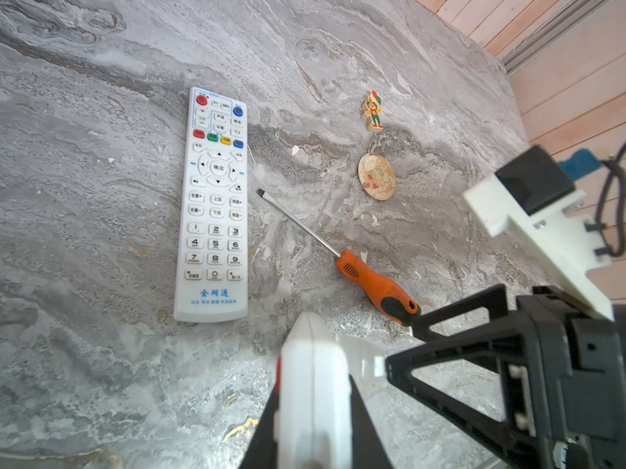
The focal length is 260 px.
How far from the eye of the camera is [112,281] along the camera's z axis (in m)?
0.176

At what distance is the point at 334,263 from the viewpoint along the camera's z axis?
0.875 feet

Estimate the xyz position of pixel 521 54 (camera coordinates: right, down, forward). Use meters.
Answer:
(0.528, -0.425, 0.680)

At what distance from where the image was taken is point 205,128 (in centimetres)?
22.0

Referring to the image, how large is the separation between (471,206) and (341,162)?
17.1cm

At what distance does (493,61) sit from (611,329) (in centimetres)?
74.6

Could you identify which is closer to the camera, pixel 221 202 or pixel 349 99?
pixel 221 202

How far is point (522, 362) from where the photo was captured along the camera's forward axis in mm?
115

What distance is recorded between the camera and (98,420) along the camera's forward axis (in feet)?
0.507

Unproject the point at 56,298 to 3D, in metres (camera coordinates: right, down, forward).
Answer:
(-0.159, 0.037, 0.161)

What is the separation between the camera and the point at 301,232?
25.8 centimetres

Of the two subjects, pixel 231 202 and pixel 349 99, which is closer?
pixel 231 202

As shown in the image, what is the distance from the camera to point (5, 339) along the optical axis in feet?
0.479

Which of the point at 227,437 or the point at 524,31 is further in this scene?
the point at 524,31

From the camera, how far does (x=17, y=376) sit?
144 mm

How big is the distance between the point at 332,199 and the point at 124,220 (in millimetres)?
187

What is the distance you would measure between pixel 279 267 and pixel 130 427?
142mm

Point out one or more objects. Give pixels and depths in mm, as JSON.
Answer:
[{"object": "counter", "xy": [66, 203], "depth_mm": 176}, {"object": "screwdriver", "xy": [375, 284], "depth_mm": 254}]
